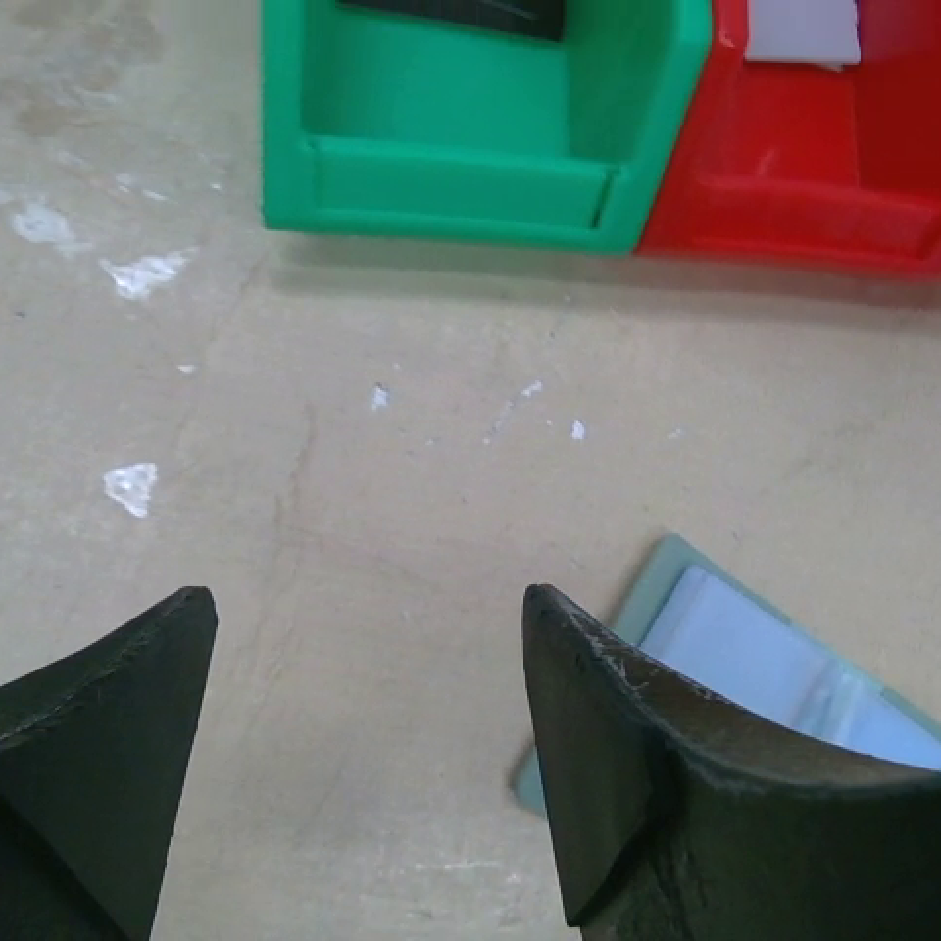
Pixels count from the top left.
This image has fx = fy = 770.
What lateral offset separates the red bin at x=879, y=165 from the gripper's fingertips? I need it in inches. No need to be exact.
right: 8

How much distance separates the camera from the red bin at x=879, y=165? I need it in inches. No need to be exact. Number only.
11

